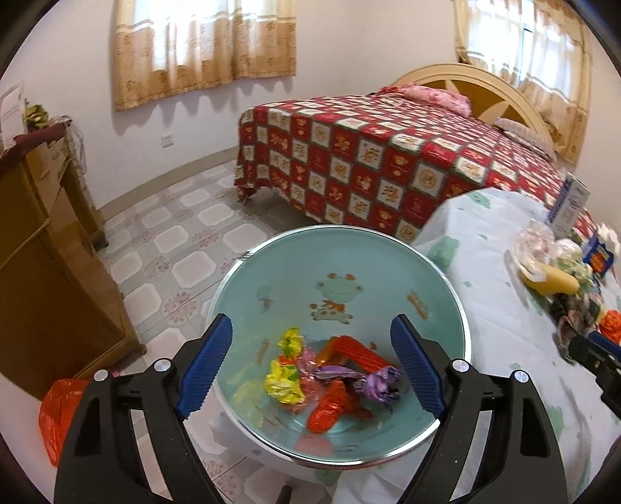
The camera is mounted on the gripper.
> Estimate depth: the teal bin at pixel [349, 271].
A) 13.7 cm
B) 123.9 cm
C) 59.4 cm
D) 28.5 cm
D
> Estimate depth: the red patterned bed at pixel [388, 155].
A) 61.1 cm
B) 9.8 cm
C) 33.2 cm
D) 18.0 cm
A
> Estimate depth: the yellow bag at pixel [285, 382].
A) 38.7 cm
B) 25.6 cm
B
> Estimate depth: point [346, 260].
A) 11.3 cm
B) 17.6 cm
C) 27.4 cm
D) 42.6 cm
C
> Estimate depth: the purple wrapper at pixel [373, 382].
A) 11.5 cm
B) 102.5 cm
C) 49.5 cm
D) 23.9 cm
D
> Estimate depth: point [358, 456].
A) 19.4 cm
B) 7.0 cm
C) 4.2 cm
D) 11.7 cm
D
